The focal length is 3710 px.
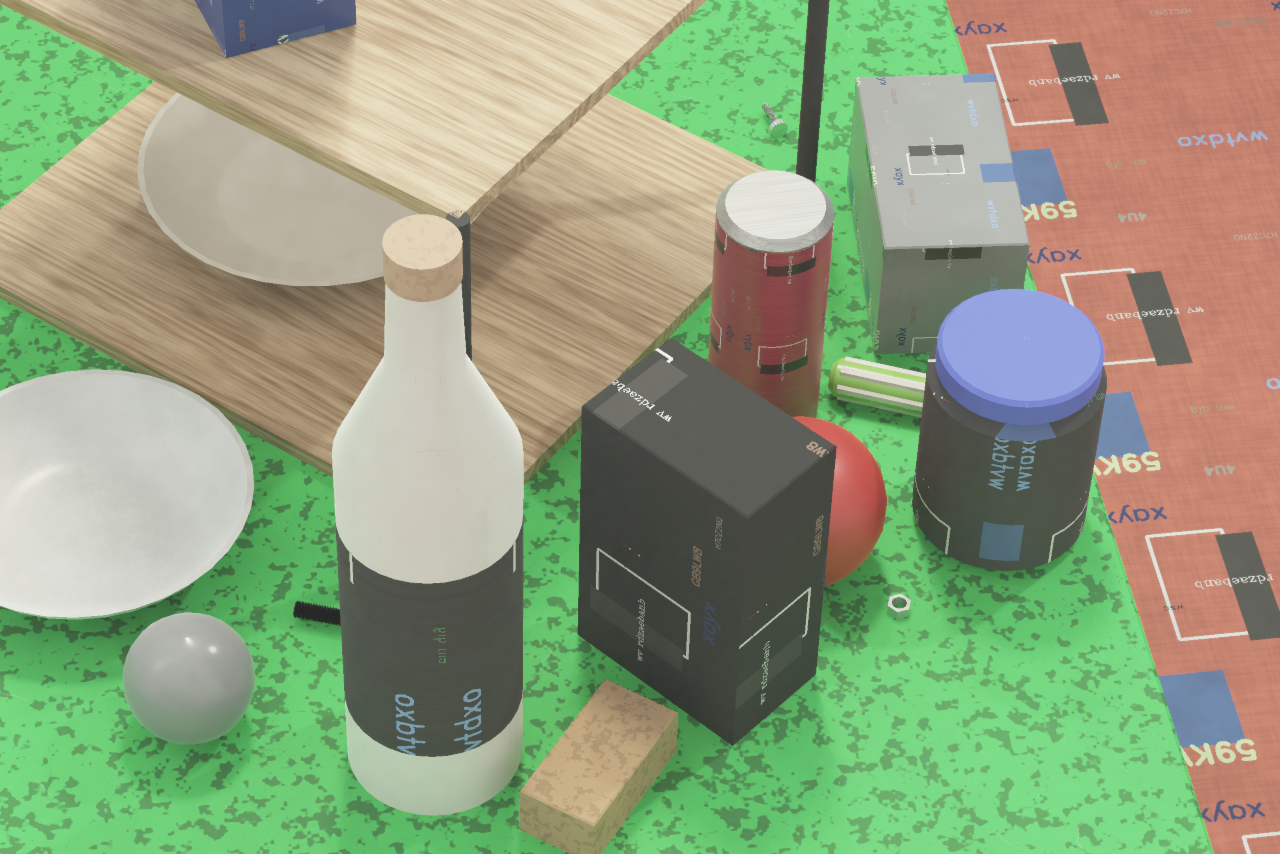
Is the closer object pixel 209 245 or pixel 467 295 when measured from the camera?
pixel 467 295

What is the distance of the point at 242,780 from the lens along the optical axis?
1.59 metres

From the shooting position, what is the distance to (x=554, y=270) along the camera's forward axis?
5.913ft

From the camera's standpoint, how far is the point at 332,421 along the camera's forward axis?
172.9 cm

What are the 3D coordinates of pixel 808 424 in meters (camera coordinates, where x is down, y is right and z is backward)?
(-0.001, 0.075, -1.649)

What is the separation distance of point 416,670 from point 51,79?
523mm

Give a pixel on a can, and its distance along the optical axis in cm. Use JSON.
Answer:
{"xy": [772, 287], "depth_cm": 165.5}

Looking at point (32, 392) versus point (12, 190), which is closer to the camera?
point (32, 392)

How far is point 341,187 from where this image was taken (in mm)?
1833

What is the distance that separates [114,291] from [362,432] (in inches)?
14.71

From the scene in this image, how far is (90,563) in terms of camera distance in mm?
1670

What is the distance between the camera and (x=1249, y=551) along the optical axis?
2800 mm

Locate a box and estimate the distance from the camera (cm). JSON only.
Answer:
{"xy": [703, 539], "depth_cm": 153.6}

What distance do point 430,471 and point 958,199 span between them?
16.11 inches

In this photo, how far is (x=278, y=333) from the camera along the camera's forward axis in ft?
5.80

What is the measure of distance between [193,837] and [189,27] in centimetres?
35.2

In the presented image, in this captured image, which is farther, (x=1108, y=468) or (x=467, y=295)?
(x=1108, y=468)

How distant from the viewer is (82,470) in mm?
1709

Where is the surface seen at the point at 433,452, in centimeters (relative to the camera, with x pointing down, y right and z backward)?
(1.0, -8.0, -143.6)
